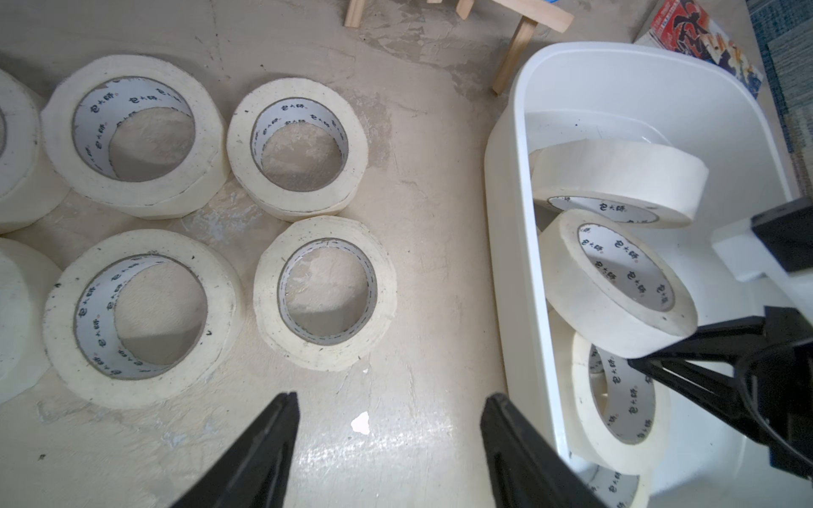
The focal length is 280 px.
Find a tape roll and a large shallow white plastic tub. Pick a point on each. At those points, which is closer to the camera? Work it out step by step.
Tape roll: at (292, 99), depth ≈ 24.9 cm
Large shallow white plastic tub: at (588, 90), depth ≈ 30.2 cm
Compare the depths: 24.9 < 30.2
Answer: tape roll
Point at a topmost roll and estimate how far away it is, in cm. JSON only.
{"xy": [639, 182], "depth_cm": 19.4}
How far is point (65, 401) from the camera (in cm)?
21.0
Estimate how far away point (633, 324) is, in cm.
19.1
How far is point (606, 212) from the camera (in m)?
0.257
